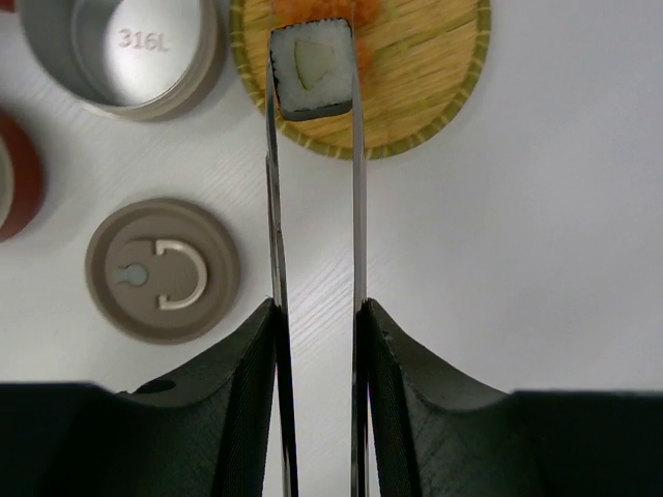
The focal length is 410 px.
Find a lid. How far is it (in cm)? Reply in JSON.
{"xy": [162, 261], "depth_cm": 31.0}
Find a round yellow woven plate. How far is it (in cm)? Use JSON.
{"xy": [427, 44], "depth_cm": 28.8}
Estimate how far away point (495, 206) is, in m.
0.32
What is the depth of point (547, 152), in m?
0.32
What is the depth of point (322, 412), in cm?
35.8
